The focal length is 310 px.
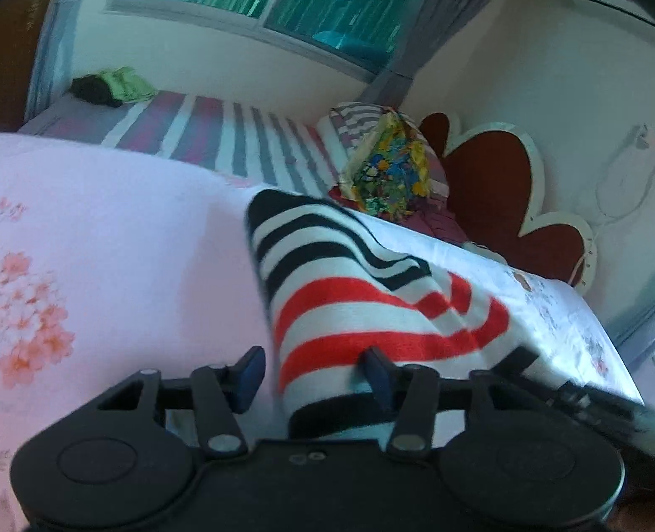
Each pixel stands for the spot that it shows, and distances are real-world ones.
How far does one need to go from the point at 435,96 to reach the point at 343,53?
0.617 metres

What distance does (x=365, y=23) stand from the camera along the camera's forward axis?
4.284 ft

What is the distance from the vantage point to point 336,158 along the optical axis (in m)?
1.246

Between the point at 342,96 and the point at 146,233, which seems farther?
the point at 342,96

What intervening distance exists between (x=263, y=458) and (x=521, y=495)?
5.4 cm

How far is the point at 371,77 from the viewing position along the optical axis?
4.858ft

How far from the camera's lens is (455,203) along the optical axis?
1408 millimetres

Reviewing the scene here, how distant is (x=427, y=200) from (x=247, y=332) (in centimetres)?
114.4

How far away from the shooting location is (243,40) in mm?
1157

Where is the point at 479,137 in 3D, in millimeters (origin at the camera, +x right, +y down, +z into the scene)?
(763, -653, 1334)

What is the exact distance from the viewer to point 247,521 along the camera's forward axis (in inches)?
1.53

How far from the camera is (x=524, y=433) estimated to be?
0.055 metres

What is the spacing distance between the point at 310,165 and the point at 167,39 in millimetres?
964

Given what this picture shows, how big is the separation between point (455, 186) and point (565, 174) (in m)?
0.569

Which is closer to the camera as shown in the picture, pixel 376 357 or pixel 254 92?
pixel 376 357

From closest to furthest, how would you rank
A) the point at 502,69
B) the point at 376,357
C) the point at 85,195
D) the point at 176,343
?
the point at 376,357 → the point at 176,343 → the point at 85,195 → the point at 502,69

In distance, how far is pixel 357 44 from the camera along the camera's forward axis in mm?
1390

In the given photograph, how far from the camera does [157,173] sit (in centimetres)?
27.0

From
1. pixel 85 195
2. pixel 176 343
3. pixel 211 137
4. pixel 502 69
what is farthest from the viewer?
pixel 502 69

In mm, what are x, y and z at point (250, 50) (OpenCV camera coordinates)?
(-363, -1052, 1207)

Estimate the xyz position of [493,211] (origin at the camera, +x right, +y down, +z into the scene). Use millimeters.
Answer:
(745, -251, 1243)

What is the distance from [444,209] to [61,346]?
1403 mm

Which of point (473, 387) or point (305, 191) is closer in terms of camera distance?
point (473, 387)
